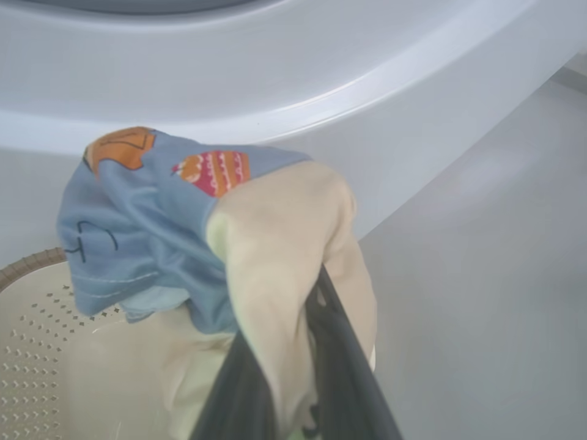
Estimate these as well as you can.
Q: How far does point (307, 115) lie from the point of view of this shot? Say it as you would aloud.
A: two hundred six millimetres
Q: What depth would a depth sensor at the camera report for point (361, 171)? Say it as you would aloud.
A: two hundred sixty-six millimetres
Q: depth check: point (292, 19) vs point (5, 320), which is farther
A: point (5, 320)
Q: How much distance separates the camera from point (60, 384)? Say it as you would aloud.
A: two hundred eighty-two millimetres
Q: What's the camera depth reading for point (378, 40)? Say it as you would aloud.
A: one hundred seventy-eight millimetres
